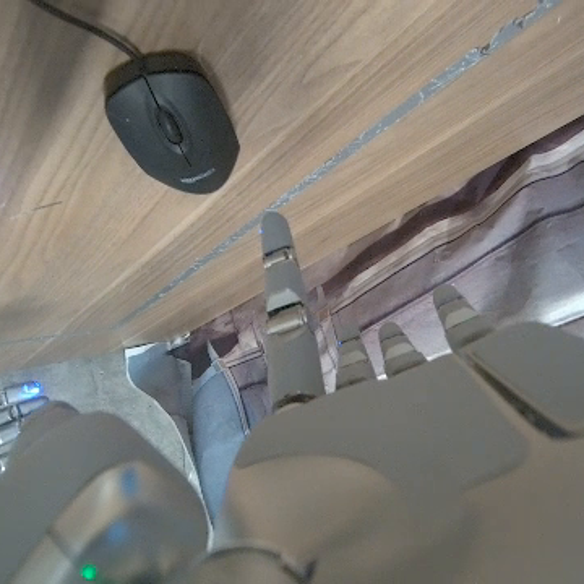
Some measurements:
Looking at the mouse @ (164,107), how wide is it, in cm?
5.5 cm
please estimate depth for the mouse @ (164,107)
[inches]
7.2 in
